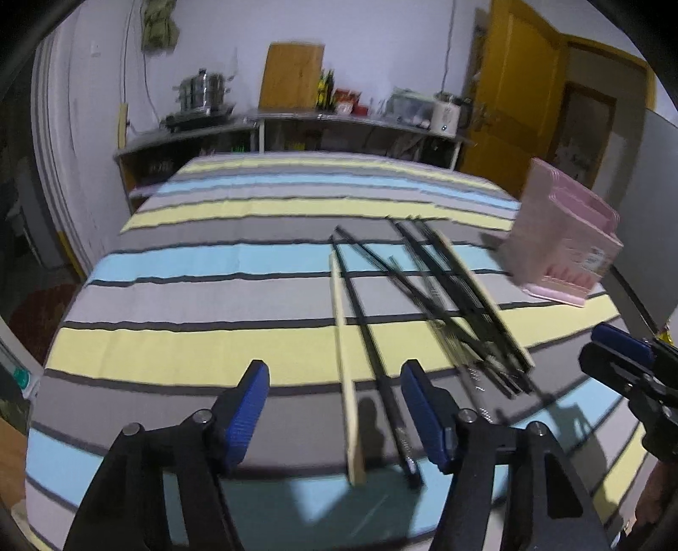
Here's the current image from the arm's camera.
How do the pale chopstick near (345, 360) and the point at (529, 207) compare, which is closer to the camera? the pale chopstick near (345, 360)
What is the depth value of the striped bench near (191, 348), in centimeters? 16.1 centimeters
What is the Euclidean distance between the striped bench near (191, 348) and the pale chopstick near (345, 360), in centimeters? 10.8 centimeters
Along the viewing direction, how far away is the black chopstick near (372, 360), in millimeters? 171 millimeters
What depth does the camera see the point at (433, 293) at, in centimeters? 22.4 centimeters
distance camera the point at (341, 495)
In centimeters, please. 10.9 centimeters
